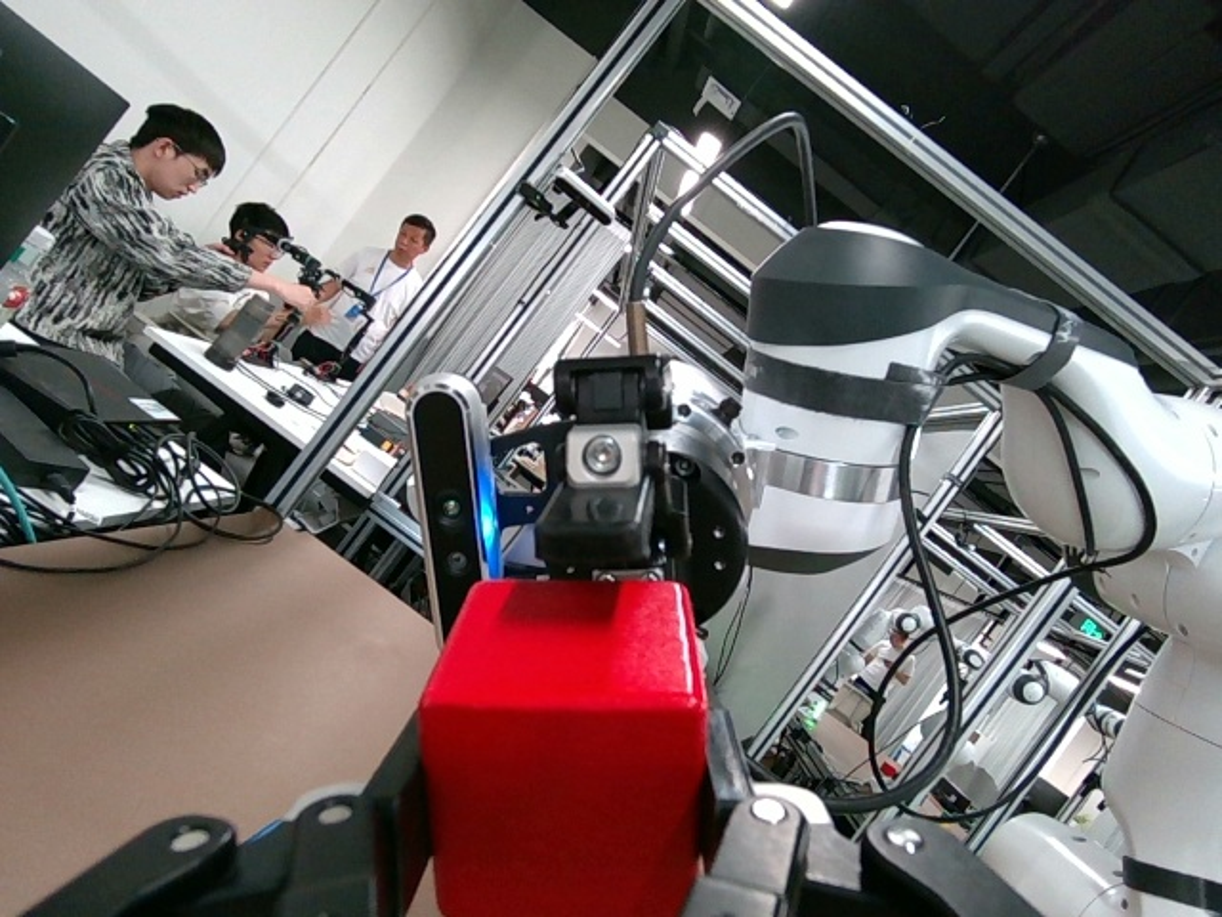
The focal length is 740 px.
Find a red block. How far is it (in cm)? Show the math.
Position in the image: (562, 705)
Opposite edges: (422, 748), (705, 748)
Apparent size = 705 - 422 = 283 px
Physical size ≈ 4.9 cm
Distance = focal length * physical size / apparent size = 740 * 4.9 / 283 = 12.8 cm
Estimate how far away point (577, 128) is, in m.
1.145
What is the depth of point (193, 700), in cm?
69.9
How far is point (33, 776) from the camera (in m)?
0.514
